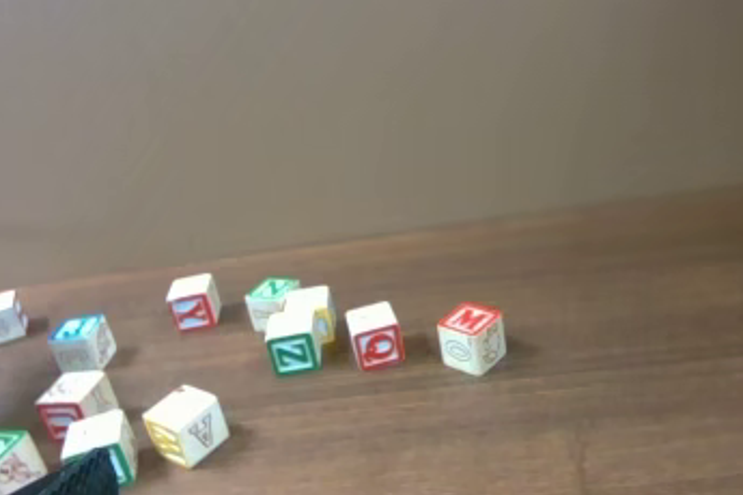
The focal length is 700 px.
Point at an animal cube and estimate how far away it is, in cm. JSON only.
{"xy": [186, 422], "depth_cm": 38.1}
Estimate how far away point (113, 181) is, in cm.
61.1
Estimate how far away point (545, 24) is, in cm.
57.2
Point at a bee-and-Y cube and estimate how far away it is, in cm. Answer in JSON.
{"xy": [80, 394], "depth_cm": 41.5}
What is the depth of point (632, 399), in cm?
39.1
